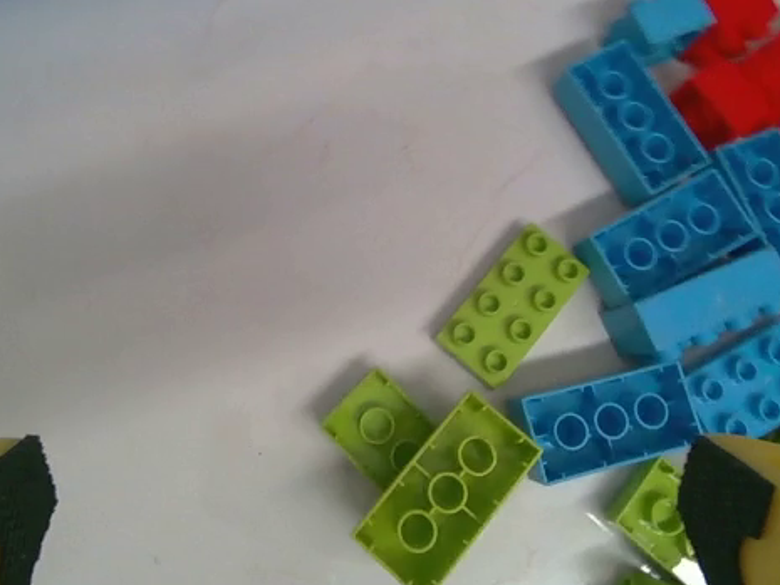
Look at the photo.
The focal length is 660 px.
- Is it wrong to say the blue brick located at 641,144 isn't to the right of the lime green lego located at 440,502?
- yes
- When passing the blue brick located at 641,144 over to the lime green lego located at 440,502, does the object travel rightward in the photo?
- no
